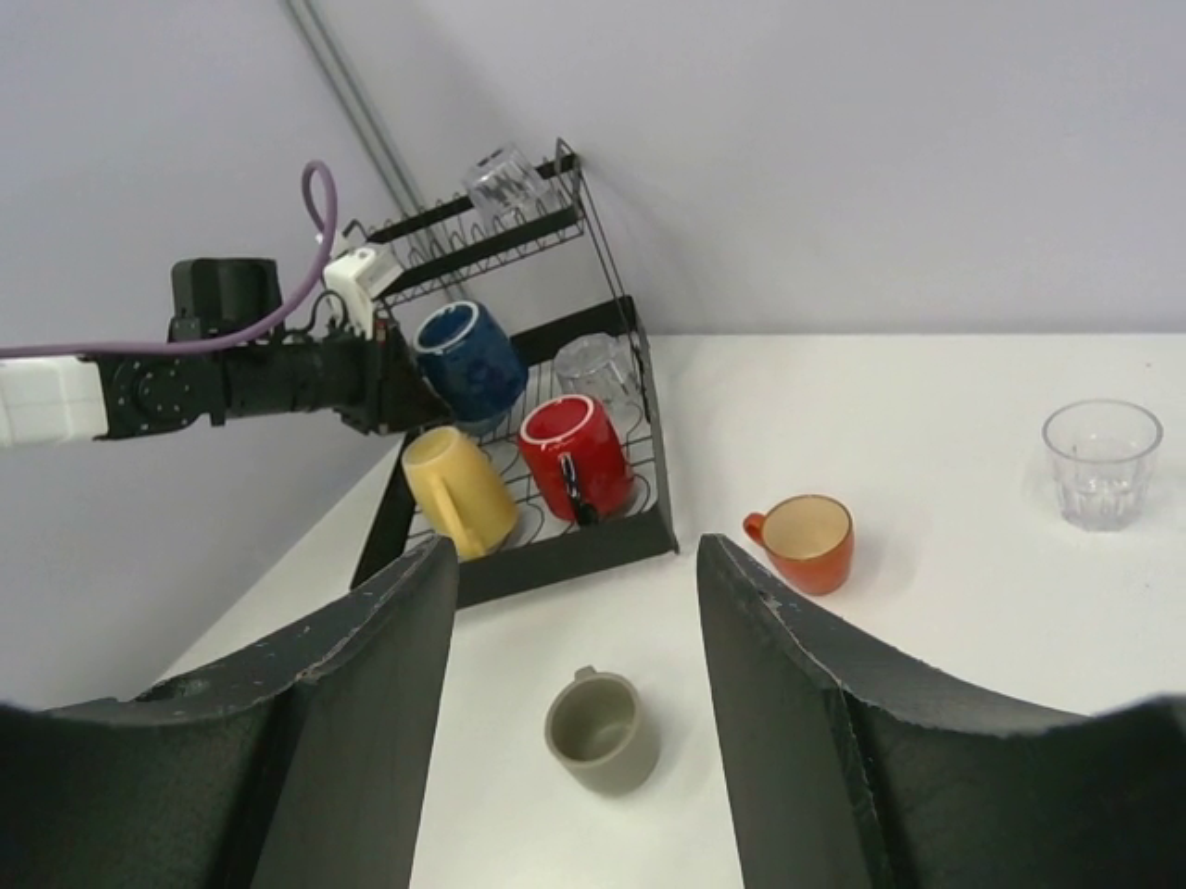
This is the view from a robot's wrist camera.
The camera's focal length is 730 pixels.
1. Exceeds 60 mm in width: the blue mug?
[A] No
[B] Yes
B
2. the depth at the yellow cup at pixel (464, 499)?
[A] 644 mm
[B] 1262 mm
A
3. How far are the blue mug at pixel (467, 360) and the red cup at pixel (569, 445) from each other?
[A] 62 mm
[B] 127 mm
B
